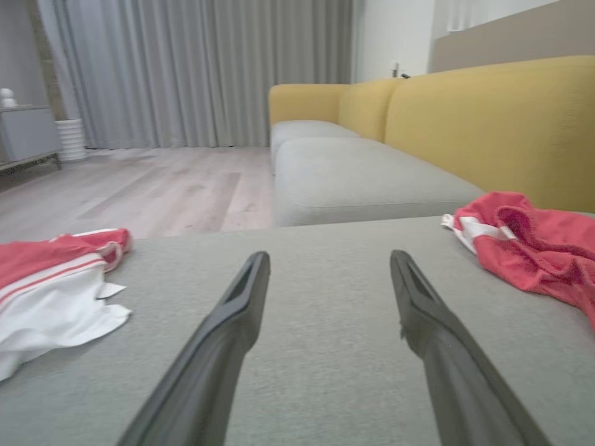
The z-distance from the camera to pixel column 504, row 272 is thirty centimetres.
From the viewpoint of this photo, pixel column 165, row 132 is three hundred fifty-seven centimetres away.
Between pixel column 317, row 115 and pixel column 329, row 80, the more distant from the lens is pixel column 329, row 80.
Pixel column 482, row 137 sits eighty-six centimetres from the camera.
The range from the camera to pixel column 297, row 346 is twenty-four centimetres.
In camera coordinates, pixel column 487, row 17 has a depth of one hundred fifty-six centimetres.
